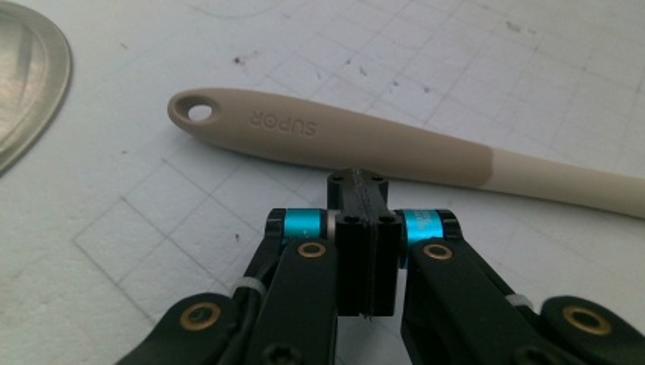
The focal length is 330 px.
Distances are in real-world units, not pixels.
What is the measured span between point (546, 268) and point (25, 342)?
16.1cm

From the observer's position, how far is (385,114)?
5.56 inches

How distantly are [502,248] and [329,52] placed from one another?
11.5 centimetres

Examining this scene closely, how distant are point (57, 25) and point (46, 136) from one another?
0.247 feet

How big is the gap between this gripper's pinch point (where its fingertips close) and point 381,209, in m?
0.035

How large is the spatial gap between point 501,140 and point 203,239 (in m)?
0.122

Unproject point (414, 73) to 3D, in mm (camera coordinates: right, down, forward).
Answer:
(43, -51, 155)

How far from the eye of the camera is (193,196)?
119 millimetres

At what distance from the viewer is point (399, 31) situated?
0.562 ft

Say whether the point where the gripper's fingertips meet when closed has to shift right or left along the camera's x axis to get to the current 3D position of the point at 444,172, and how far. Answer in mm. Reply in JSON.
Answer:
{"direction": "right", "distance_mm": 34}

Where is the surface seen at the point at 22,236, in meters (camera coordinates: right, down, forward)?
(-0.100, 0.018, 0.109)

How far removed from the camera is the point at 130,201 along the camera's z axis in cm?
11.7

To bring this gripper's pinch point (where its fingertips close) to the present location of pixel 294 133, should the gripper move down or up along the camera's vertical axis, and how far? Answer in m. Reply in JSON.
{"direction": "up", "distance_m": 0.025}

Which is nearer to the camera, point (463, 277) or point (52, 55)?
point (463, 277)

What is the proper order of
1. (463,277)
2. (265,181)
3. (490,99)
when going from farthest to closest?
1. (490,99)
2. (265,181)
3. (463,277)

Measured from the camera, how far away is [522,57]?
164 mm

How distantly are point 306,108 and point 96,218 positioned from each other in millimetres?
82

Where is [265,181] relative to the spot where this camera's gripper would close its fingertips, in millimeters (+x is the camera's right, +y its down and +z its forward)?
(-31, -8, 9)

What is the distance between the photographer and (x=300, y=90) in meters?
0.147

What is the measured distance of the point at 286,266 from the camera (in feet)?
0.210

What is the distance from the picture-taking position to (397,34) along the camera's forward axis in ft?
0.557

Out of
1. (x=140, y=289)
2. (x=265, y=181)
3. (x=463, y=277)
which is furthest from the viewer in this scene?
(x=265, y=181)

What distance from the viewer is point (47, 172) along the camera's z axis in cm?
12.2

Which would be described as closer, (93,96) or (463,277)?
(463,277)

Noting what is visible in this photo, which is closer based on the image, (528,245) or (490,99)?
(528,245)

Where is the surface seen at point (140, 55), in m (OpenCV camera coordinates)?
(-0.087, -0.060, 0.156)

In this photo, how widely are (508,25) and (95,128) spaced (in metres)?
0.208
